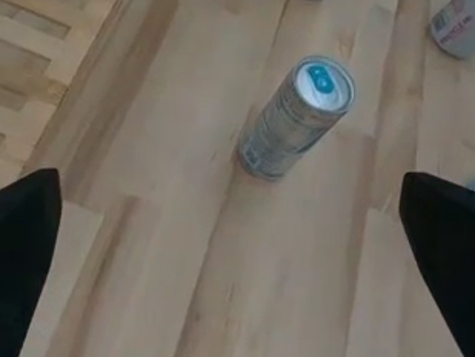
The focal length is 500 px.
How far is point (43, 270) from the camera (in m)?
0.093
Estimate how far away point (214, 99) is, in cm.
50.6
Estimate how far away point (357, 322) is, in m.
0.433
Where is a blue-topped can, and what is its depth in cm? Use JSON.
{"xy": [295, 119], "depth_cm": 38.1}
